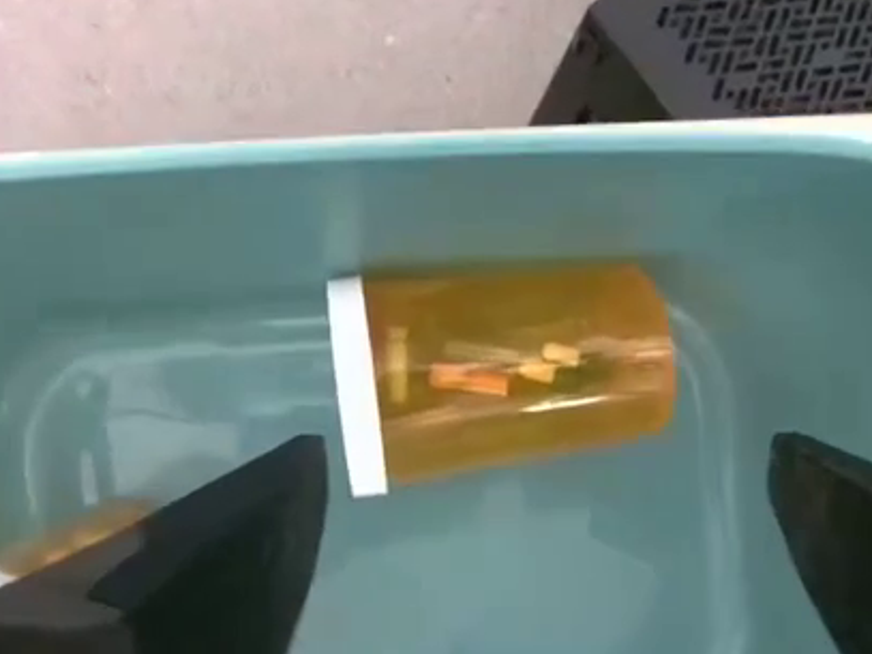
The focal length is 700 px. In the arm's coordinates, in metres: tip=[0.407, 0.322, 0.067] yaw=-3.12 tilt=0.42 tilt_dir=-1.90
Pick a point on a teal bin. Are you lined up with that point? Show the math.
Teal bin: at (63, 339)
Going straight down, the gripper lands at: (513, 447)
Gap right in the picture ≈ -0.098 m
Gap up in the picture ≈ 0.023 m
Picture right, in the arm's axes = (cos(yaw), sin(yaw)) = (cos(-3.12), sin(-3.12)) = (-1.000, -0.022)
Picture up, in the arm's axes = (-sin(yaw), cos(yaw)) = (0.022, -1.000)
Move = gap right × picture right + gap up × picture up = -0.098 × (-1.000, -0.022) + 0.023 × (0.022, -1.000) = (0.099, -0.021) m
Goal = tip + move = (0.407, 0.322) + (0.099, -0.021) = (0.506, 0.301) m
Length of the move = √(0.099² + (-0.021)²) = 0.101 m
Lined up (within 0.02 m)? 0.101 ≥ 0.02, so no
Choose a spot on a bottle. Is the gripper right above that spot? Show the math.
Bottle: at (506, 363)
Going straight down, the gripper lands at: (513, 447)
Gap right in the picture ≈ -0.003 m
Gap up in the picture ≈ 0.017 m
Picture right, in the arm's axes = (cos(yaw), sin(yaw)) = (cos(-3.12), sin(-3.12)) = (-1.000, -0.022)
Picture up, in the arm's axes = (-sin(yaw), cos(yaw)) = (0.022, -1.000)
Move = gap right × picture right + gap up × picture up = -0.003 × (-1.000, -0.022) + 0.017 × (0.022, -1.000) = (0.003, -0.017) m
Goal = tip + move = (0.407, 0.322) + (0.003, -0.017) = (0.410, 0.305) m
Length of the move = √(0.003² + (-0.017)²) = 0.017 m
Lined up (within 0.02 m)? 0.017 < 0.02, so yes
